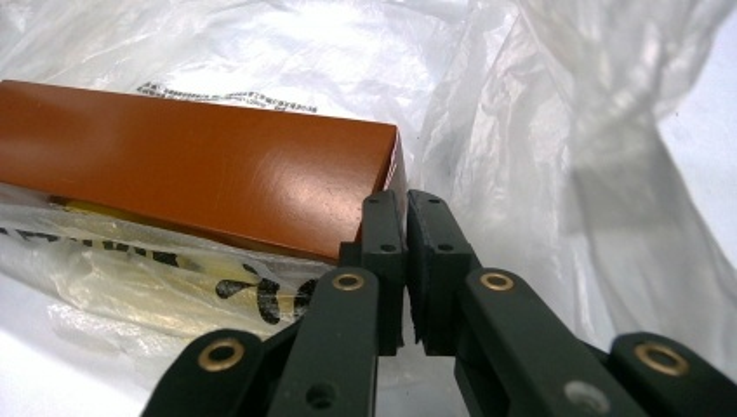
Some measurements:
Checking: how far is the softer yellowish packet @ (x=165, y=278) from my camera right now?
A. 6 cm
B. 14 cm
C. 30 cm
B
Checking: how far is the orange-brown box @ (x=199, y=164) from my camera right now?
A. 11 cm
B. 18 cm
A
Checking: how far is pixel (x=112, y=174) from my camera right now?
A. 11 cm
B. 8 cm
A
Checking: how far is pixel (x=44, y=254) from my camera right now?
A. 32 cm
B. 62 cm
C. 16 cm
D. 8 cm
C
